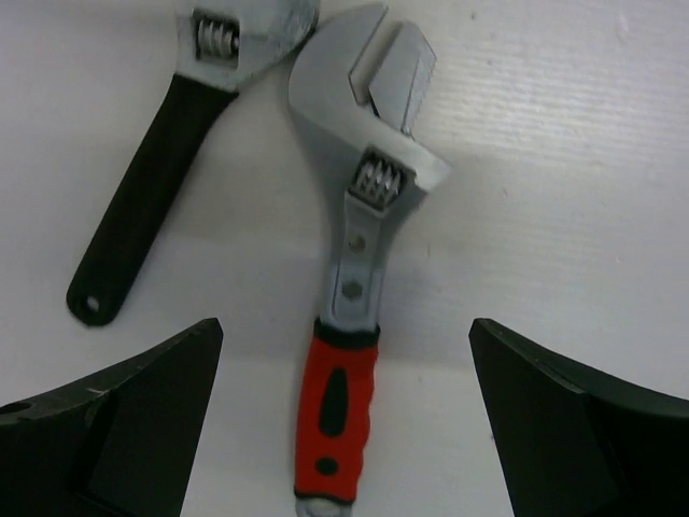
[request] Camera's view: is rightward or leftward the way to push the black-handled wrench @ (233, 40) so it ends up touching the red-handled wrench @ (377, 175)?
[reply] Rightward
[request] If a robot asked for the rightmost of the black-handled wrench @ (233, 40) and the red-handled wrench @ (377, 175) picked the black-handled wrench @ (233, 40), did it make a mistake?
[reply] Yes
